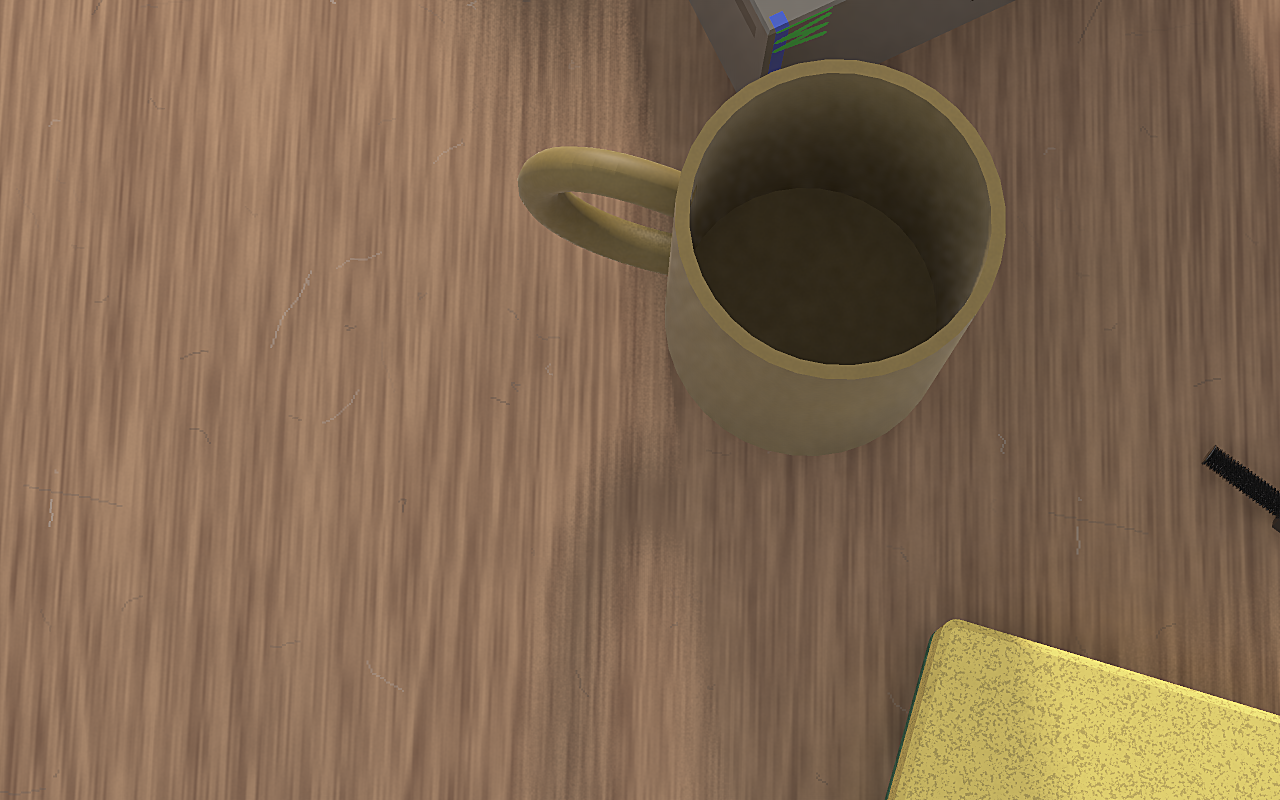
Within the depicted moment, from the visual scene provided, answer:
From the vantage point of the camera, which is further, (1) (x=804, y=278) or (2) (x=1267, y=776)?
(1) (x=804, y=278)

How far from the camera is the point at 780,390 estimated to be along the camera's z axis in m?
0.523

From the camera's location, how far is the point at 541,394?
0.593m

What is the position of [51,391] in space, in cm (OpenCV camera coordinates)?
(-14.1, -0.2, 59.1)

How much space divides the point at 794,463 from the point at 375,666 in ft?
0.363

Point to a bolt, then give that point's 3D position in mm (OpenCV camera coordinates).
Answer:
(1245, 481), at (144, 19, 584)

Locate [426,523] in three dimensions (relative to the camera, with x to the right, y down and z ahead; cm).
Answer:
(-5.1, 2.9, 58.6)

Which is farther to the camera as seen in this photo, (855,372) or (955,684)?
(955,684)

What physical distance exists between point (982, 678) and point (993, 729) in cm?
1.2

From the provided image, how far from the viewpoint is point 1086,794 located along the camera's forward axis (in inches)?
21.68

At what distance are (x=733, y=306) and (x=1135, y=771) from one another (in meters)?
0.144

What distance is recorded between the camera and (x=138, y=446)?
58.9cm

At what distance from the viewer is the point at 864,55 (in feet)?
1.956

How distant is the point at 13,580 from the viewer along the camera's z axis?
0.582 m

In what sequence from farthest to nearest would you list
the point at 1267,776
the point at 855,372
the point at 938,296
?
the point at 938,296
the point at 1267,776
the point at 855,372

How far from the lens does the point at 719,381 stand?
549mm

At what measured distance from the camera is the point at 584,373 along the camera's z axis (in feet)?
1.948

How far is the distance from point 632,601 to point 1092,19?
0.608 ft
